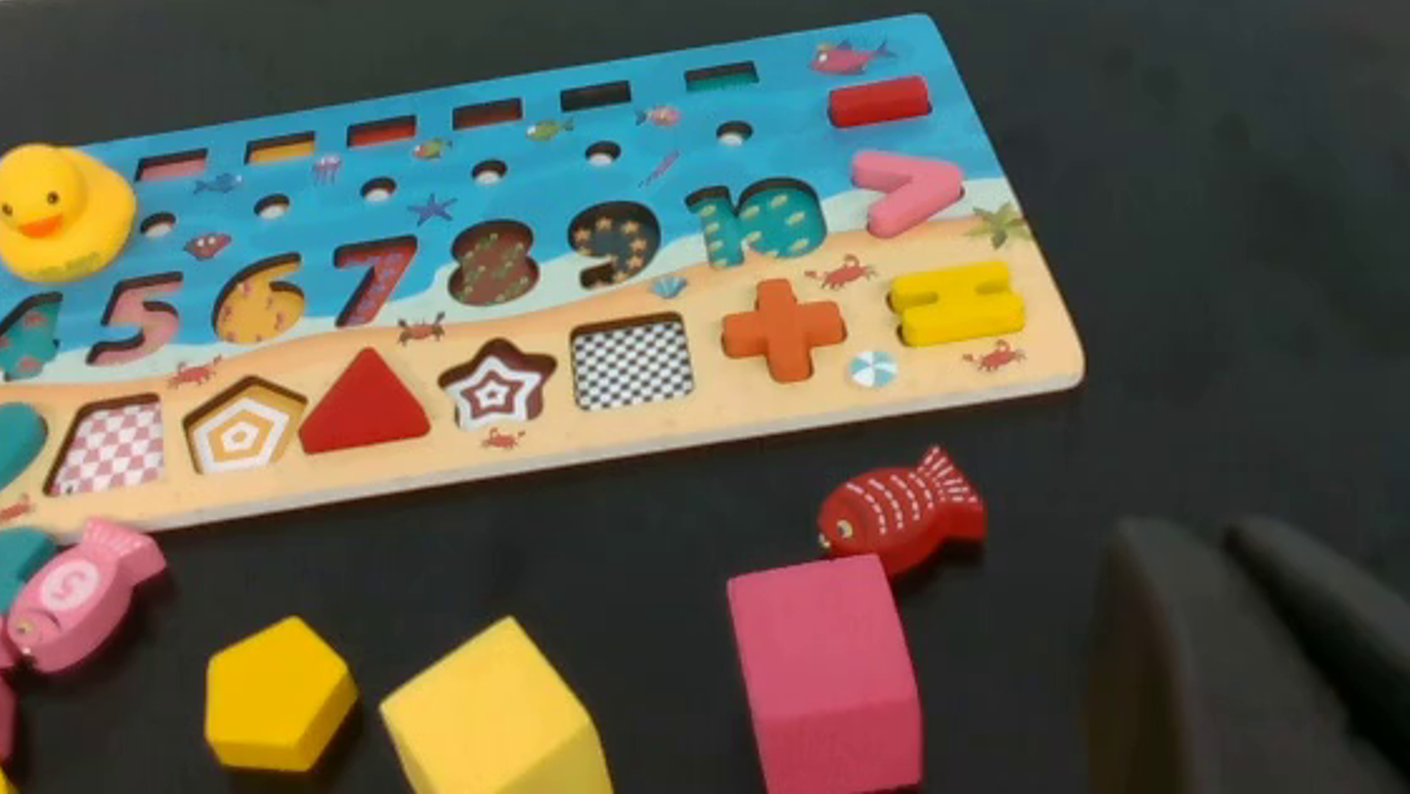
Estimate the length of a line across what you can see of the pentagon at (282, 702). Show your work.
True span ≈ 3.4 cm
Edges: (208, 738), (348, 671)
Span in the image = sqrt((348 - 208)^2 + (738 - 671)^2) = 155 px
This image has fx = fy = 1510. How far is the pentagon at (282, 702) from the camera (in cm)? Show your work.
Depth = focal length * true span / span in the image = 1510 * 3.4 / 155 = 33.1 cm
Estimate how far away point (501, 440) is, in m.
0.416
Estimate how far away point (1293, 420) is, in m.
0.391
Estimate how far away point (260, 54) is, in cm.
59.5
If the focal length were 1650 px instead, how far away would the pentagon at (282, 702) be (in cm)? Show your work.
Depth = focal length * true span / span in the image = 1650 * 3.4 / 155 = 36.2 cm
